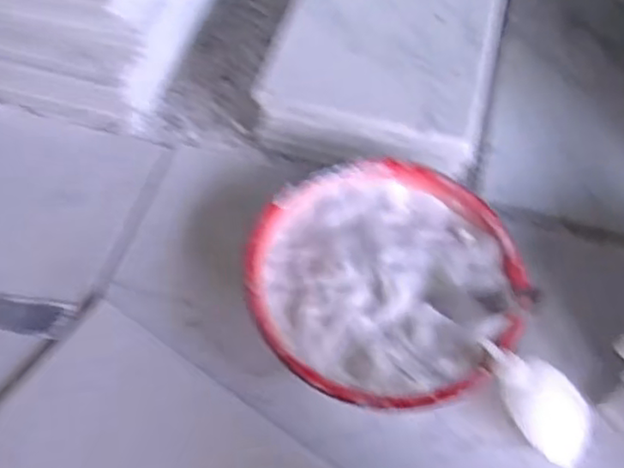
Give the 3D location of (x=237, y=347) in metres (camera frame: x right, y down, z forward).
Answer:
(-0.048, 0.072, 0.426)

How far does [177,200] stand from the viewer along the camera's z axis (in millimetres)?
495

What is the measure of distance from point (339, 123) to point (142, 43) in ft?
0.493

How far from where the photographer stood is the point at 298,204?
0.445 metres

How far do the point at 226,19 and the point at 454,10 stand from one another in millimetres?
225

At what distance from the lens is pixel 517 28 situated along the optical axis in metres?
0.604

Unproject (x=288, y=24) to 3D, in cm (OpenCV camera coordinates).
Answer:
(-1.9, -16.3, 50.4)

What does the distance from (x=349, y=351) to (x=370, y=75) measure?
207 millimetres

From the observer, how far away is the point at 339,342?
15.62 inches

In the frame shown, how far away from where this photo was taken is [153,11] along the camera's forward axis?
0.458 metres

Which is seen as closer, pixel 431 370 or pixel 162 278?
pixel 431 370

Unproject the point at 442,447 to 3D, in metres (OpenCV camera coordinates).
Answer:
(0.077, 0.127, 0.405)

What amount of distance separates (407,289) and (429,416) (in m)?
0.079

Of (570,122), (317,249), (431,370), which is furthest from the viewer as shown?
(570,122)

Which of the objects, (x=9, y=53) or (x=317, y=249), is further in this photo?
(x=9, y=53)

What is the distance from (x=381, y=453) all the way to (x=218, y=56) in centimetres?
37.4

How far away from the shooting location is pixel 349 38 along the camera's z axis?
499 mm

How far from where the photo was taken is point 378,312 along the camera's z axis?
16.02 inches

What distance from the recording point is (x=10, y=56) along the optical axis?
19.47 inches

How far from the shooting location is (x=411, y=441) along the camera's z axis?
0.405 meters

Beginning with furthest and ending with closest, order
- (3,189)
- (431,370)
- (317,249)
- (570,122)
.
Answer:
(570,122) > (3,189) > (317,249) > (431,370)

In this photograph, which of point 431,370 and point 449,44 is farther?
point 449,44

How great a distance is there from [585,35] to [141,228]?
17.01 inches
